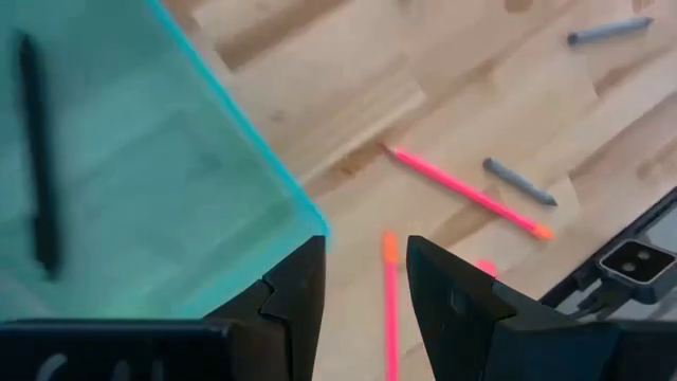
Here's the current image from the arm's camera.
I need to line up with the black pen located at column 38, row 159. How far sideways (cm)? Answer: 19.0 to the left
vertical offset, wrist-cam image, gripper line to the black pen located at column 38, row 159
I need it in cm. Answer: 0.6 up
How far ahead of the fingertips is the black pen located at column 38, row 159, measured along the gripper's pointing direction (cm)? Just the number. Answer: 9.9
